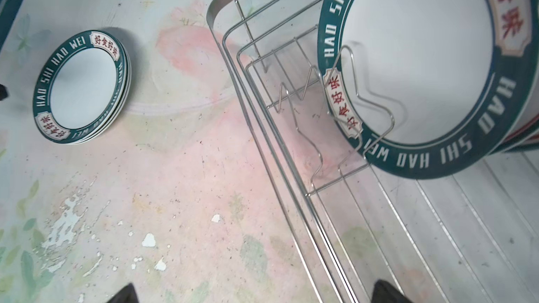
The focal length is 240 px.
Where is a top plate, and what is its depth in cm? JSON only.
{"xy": [430, 6], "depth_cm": 16.0}
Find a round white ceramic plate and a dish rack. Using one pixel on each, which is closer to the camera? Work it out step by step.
Round white ceramic plate: at (80, 81), depth ≈ 40.7 cm
Dish rack: at (475, 238), depth ≈ 23.6 cm
Depths: 23.6 < 40.7
Closer: dish rack
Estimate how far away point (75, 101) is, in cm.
40.0
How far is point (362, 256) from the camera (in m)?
0.259
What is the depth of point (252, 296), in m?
0.279
